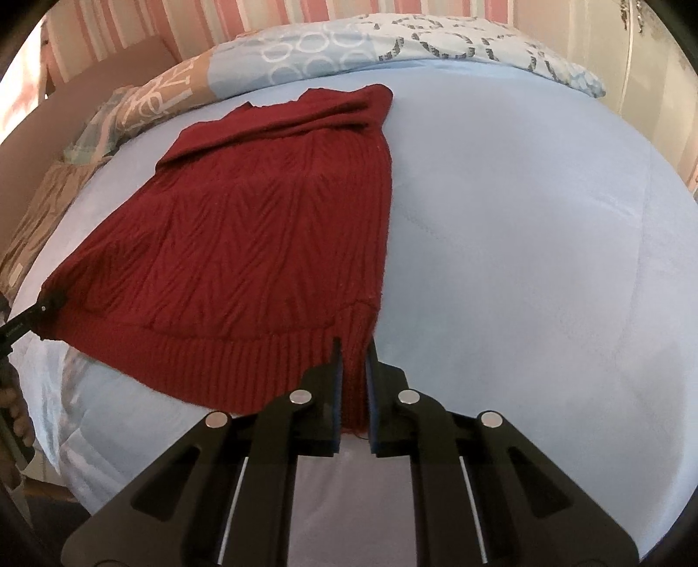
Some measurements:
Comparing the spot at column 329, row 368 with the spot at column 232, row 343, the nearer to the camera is the spot at column 329, row 368.
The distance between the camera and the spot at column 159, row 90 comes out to 58.5 cm.
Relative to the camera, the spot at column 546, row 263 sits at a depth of 17.7 cm.
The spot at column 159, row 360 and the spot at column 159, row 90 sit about 99.7 cm from each other.
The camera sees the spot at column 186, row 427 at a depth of 13.7 cm.
